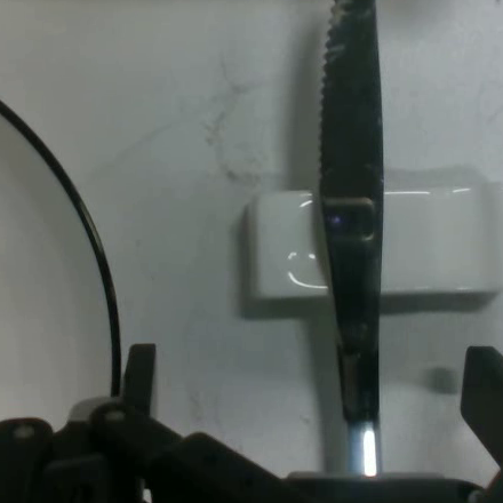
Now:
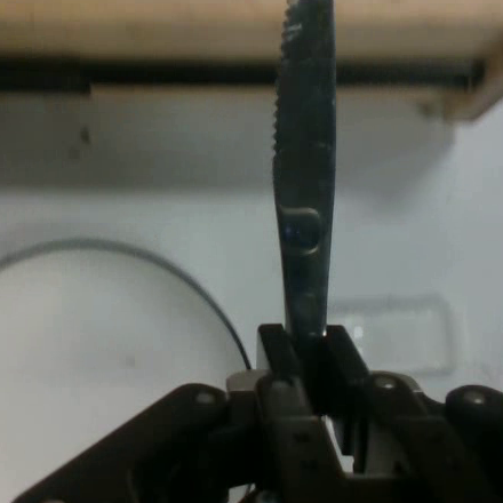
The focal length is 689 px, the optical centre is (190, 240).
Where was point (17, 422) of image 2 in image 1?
out of view
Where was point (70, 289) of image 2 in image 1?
out of view
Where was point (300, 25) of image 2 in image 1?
moved
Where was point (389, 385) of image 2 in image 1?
on the gripper
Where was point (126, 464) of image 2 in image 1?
on the gripper
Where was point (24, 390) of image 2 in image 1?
out of view
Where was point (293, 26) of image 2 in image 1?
moved
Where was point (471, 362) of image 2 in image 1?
out of view
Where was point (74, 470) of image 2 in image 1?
on the gripper
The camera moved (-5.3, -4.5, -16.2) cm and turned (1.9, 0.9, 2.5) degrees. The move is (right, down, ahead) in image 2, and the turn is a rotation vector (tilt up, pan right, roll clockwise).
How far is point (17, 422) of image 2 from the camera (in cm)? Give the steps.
In image 1: out of view, so can't triangulate
Estimated depth ≈ 36.1 cm
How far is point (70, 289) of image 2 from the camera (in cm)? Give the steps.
In image 1: out of view, so can't triangulate
Estimated depth ≈ 36.7 cm
